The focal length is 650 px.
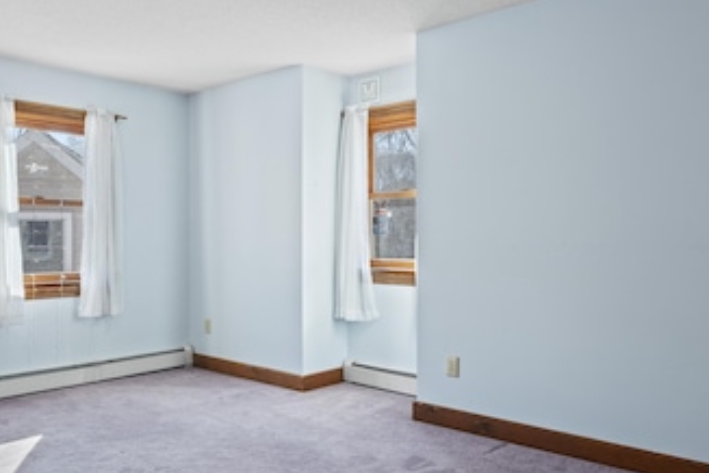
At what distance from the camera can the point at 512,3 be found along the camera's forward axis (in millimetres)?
3699

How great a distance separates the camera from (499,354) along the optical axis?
12.3ft

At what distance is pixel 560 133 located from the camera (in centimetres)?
353

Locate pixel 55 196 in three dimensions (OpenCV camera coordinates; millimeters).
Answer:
(-2361, -311, 4984)

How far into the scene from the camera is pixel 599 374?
3.38 meters

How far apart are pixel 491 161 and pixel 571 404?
4.63ft

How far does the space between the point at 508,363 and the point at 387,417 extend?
90 centimetres

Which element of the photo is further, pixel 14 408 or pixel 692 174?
pixel 14 408

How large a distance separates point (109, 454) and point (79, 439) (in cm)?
37

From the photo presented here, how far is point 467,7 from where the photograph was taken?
3742 millimetres

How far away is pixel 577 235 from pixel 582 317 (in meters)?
0.43

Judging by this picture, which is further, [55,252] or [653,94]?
[55,252]

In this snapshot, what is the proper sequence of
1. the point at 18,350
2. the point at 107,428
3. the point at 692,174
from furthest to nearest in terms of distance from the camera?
the point at 18,350, the point at 107,428, the point at 692,174

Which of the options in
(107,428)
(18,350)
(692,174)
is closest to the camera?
(692,174)

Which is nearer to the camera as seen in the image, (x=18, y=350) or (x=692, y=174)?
(x=692, y=174)

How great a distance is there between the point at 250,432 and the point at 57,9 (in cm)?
268

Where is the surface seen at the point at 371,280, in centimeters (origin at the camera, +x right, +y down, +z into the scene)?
(12, 35, 503)

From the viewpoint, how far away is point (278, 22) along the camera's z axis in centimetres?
393

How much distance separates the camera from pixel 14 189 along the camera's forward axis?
15.0 ft

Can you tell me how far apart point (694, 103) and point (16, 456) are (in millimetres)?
3801

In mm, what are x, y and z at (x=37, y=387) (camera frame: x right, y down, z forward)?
(-2366, 1127, 4680)

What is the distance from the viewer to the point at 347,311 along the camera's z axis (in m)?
4.95

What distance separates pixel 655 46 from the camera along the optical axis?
10.6 ft
